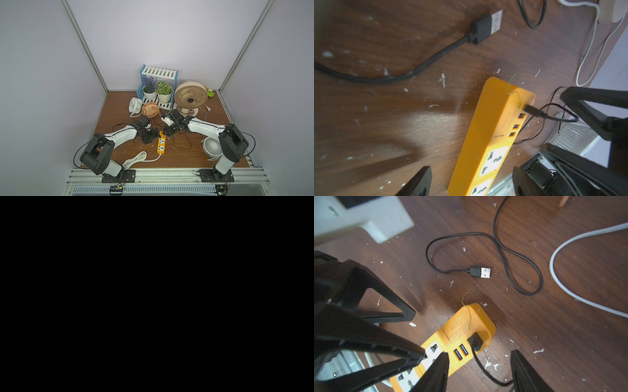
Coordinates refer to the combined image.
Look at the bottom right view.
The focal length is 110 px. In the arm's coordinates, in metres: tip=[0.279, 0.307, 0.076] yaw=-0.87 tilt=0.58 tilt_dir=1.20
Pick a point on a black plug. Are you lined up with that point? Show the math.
Black plug: pixel (475, 341)
Spot straight below the gripper: (481, 347)
Gap right in the image ≈ -0.006 m
Gap up in the image ≈ 0.005 m
Image right, in the arm's axes = (cos(yaw), sin(yaw)) = (cos(-0.87), sin(-0.87)) = (0.645, -0.764)
Image up, in the arm's axes = (-sin(yaw), cos(yaw)) = (0.764, 0.645)
Move = gap right × image right + gap up × image up = -0.006 × (0.645, -0.764) + 0.005 × (0.764, 0.645) = (0.000, 0.008) m
Target = tip + move = (0.279, 0.307) + (0.000, 0.008) = (0.279, 0.315) m
Length of the move = √(0.000² + 0.008²) = 0.008 m
Lined up (within 0.02 m)? 0.008 < 0.02, so yes
